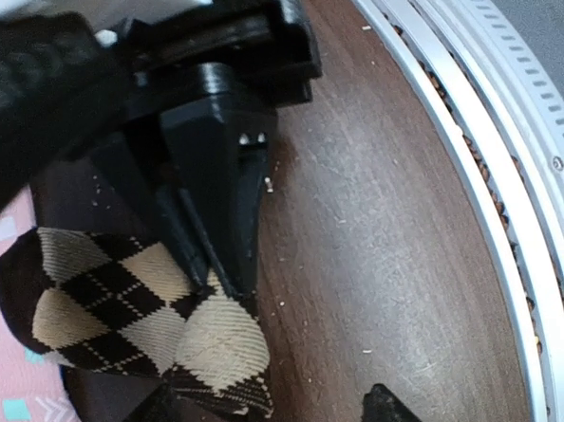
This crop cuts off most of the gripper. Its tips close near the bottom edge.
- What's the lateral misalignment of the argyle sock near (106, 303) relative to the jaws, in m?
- 0.084 meters left.
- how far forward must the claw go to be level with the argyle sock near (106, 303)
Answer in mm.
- Around 56 millimeters.
